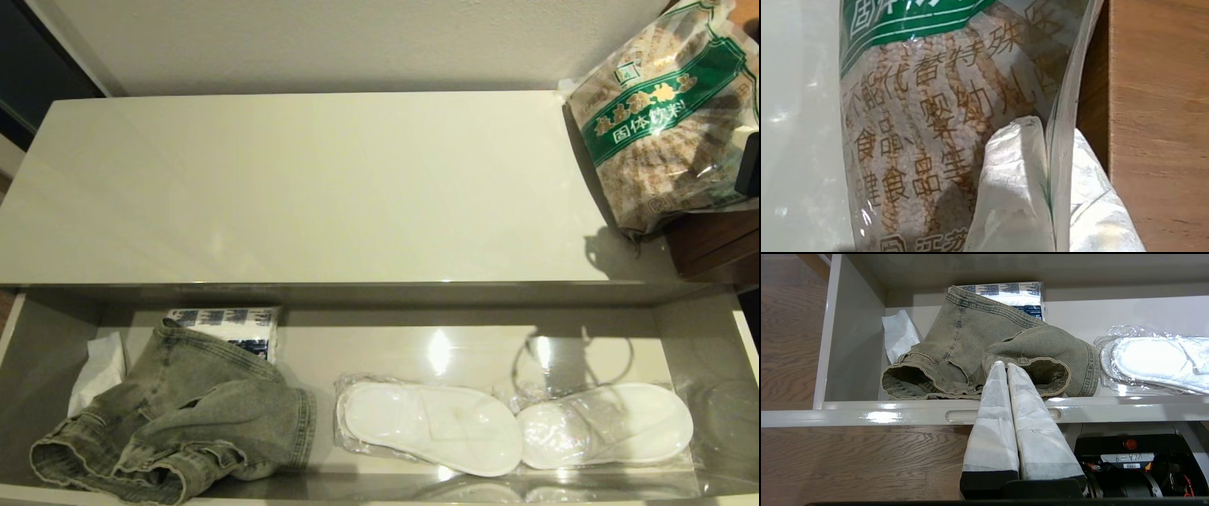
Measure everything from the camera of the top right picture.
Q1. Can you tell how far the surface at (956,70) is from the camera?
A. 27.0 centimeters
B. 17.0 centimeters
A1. B.

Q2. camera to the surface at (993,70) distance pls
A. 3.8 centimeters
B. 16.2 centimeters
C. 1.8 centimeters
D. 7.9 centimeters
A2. B.

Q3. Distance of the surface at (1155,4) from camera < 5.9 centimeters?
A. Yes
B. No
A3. B.

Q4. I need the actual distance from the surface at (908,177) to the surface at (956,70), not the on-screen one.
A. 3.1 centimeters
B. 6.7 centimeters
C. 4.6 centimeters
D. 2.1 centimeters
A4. C.

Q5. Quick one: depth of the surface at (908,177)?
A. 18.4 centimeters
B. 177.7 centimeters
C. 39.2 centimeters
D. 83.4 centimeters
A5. A.

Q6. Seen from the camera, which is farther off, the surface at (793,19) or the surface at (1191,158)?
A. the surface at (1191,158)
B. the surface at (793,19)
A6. B.

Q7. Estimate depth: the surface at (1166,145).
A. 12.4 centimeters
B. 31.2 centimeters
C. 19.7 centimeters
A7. A.

